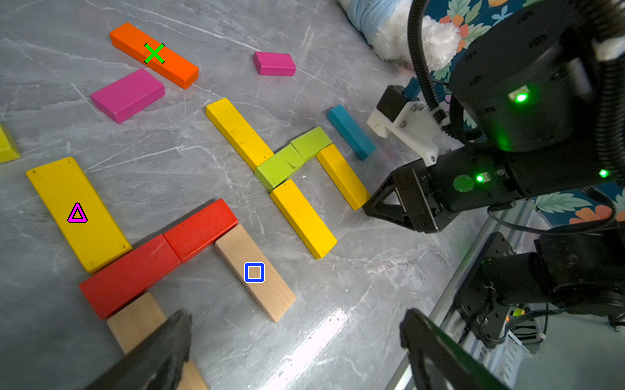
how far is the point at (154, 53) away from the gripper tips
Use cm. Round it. ~31 centimeters
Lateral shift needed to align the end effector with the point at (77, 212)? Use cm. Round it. left: 18 centimeters
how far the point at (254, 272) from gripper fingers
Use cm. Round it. ~12 centimeters
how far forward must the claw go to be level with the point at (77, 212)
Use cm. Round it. ~9 centimeters
